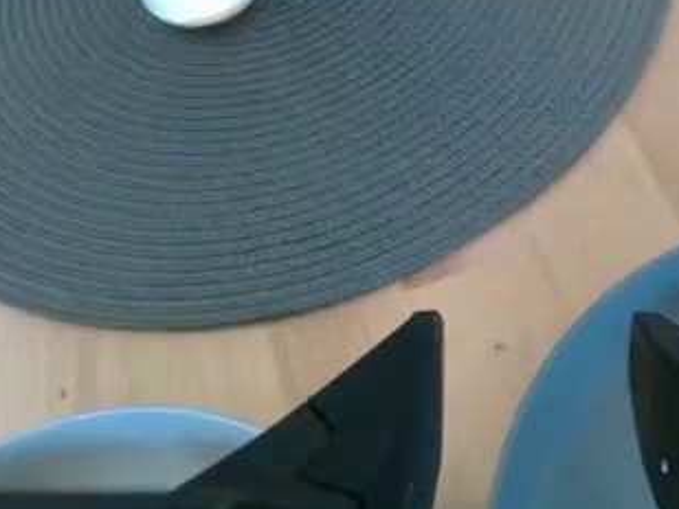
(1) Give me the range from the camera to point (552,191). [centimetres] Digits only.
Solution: 23.6
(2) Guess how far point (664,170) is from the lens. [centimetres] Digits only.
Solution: 22.8
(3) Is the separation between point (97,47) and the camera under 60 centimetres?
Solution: Yes
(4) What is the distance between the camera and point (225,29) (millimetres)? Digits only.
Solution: 309
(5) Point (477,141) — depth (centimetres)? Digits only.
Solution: 25.2
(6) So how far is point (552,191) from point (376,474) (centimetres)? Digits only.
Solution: 19.1
